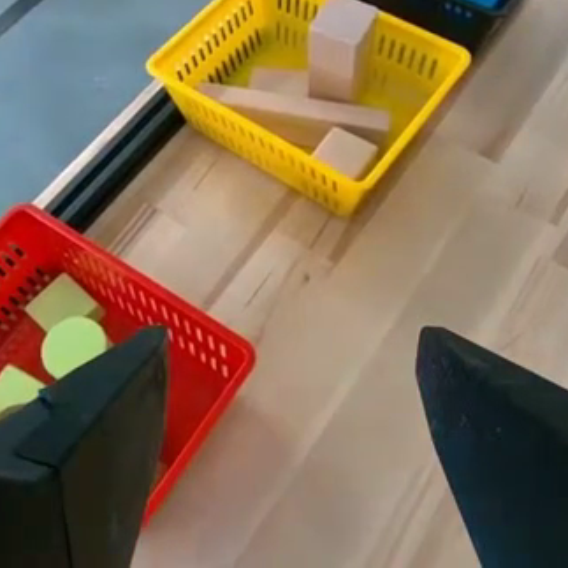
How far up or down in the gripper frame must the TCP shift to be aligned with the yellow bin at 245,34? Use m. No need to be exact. Up by 0.07 m.
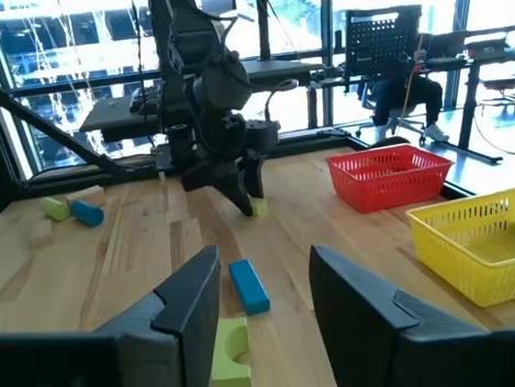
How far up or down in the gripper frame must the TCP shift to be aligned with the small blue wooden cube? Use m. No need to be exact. Down by 0.16 m.
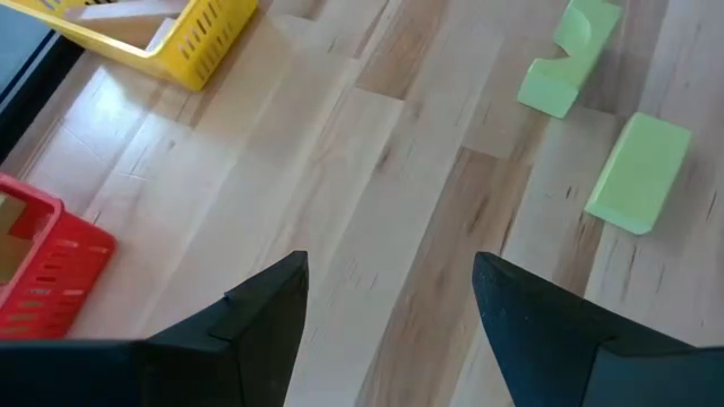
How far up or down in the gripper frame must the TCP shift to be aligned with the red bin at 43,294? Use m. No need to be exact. Down by 0.06 m.
